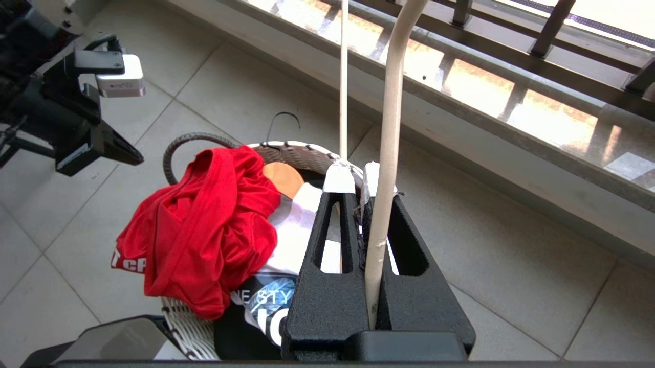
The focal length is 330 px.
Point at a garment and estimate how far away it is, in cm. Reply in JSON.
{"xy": [198, 238], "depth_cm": 38.6}
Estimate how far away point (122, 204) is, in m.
0.970
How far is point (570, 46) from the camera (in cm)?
47.2
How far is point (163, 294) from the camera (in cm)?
39.3
